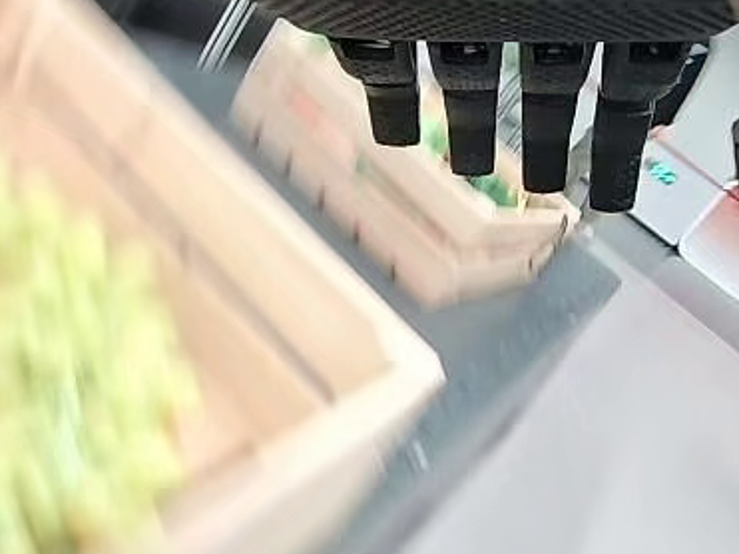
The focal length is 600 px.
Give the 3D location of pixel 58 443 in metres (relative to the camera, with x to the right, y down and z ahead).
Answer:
(-0.134, 0.072, 0.312)

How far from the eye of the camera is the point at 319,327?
1.251ft

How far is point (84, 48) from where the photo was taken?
0.45 metres

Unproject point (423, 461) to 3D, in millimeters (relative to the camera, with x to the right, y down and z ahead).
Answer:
(44, 143, 488)

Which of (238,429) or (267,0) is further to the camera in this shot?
(238,429)

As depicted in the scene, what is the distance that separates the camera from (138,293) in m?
0.38

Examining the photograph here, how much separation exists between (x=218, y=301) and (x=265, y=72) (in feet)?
1.52

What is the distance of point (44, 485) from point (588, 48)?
0.28 meters

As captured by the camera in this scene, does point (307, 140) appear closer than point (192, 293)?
No

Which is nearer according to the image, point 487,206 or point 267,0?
point 267,0

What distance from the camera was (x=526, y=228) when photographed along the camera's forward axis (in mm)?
779

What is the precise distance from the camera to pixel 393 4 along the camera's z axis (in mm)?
75

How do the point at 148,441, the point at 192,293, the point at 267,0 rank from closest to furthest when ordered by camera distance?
the point at 267,0
the point at 148,441
the point at 192,293

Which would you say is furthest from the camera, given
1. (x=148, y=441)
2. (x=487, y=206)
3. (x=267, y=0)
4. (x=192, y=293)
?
(x=487, y=206)

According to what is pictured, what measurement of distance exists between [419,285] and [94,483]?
1.387ft

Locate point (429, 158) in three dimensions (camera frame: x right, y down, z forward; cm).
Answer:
(6.6, -13.2, 66.4)

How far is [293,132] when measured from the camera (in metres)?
0.77

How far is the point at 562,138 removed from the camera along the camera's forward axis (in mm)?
161

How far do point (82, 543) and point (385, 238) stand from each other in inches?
18.21

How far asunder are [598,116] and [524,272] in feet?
2.62

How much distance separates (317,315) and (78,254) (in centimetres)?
13.4

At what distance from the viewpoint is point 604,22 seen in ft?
0.24

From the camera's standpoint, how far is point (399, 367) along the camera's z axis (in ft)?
1.14
